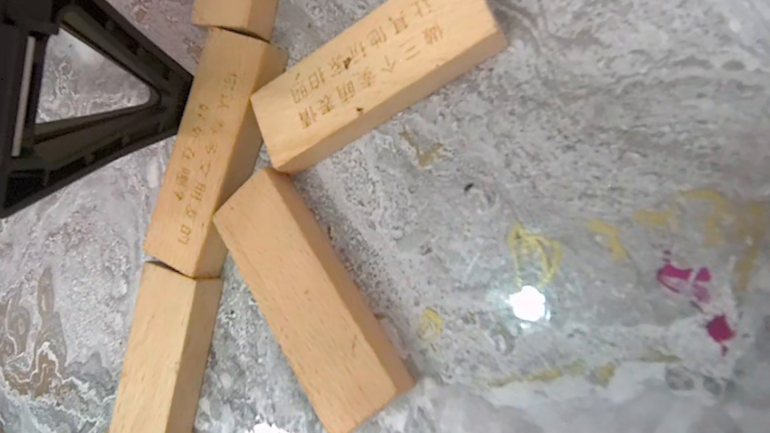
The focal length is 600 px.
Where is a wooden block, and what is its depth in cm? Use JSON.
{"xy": [330, 335], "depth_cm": 17.0}
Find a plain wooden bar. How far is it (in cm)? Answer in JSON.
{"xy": [218, 143], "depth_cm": 19.4}
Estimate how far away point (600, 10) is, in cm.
15.6
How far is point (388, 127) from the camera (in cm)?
18.2
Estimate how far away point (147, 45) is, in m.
0.181
